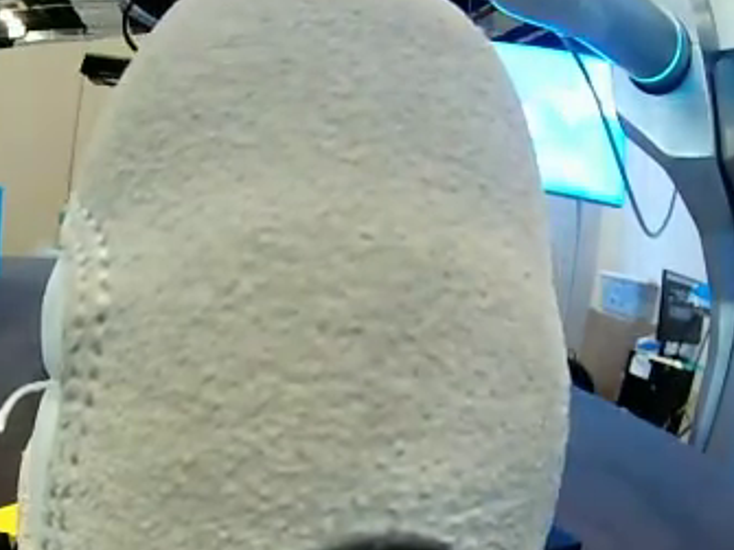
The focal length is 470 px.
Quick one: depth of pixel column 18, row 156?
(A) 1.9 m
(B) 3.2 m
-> A
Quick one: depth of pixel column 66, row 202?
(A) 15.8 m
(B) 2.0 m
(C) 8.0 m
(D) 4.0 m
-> B
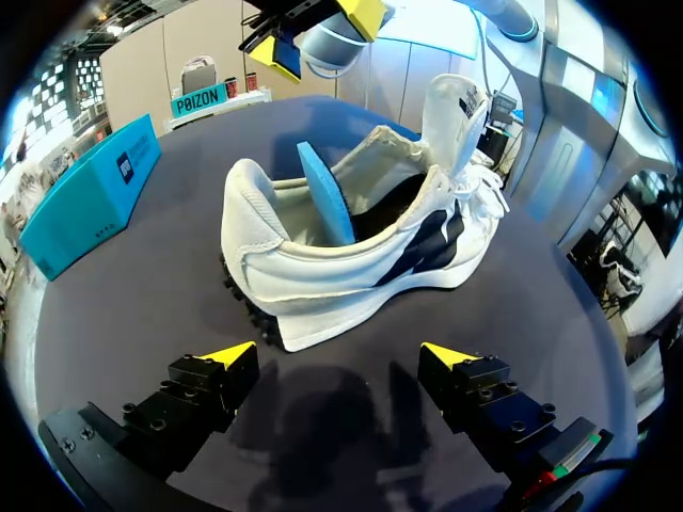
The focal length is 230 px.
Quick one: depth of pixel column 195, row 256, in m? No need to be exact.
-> 0.2 m
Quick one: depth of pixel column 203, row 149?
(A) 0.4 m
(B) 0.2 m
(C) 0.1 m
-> A
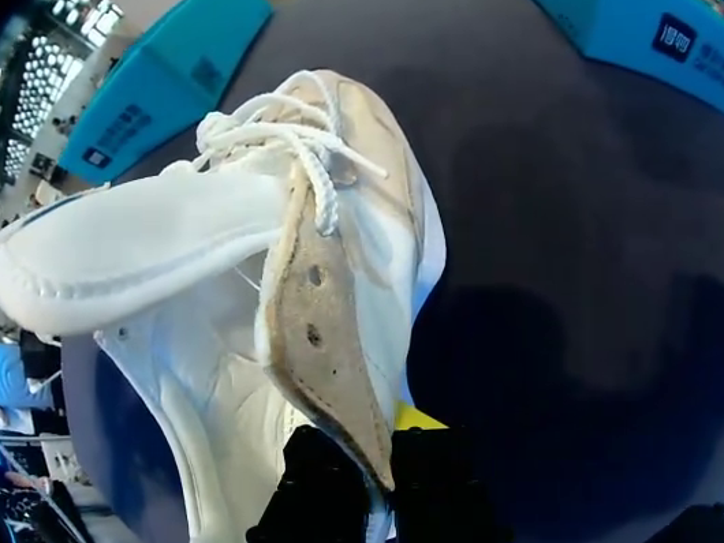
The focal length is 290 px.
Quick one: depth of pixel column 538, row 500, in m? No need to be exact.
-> 0.1 m
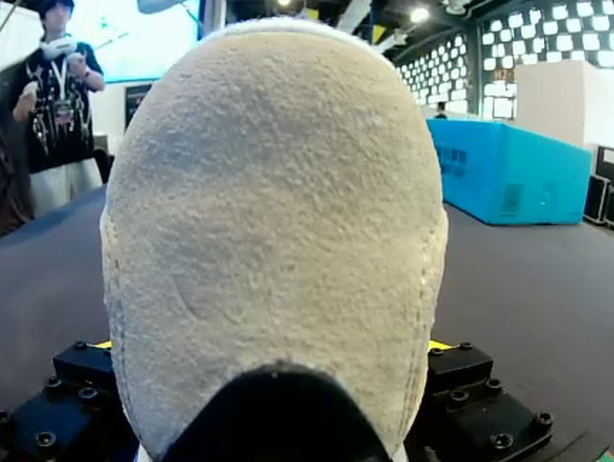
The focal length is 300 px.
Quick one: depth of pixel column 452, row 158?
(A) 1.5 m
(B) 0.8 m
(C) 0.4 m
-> C
